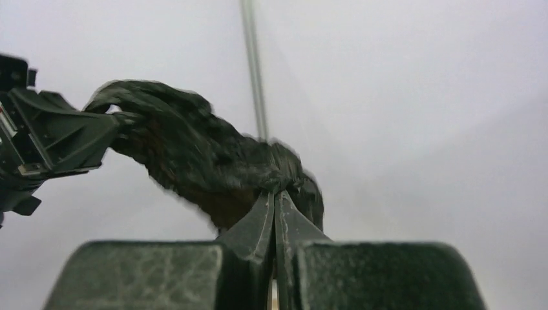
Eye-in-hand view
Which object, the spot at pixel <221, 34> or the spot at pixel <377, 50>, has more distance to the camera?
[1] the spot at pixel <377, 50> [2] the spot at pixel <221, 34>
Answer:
2
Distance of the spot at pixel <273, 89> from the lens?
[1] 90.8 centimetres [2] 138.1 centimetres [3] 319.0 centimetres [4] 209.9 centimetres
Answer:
1
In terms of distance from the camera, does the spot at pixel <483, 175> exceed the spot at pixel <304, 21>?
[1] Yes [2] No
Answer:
2
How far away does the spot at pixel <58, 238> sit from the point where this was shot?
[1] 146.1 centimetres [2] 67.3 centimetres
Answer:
2
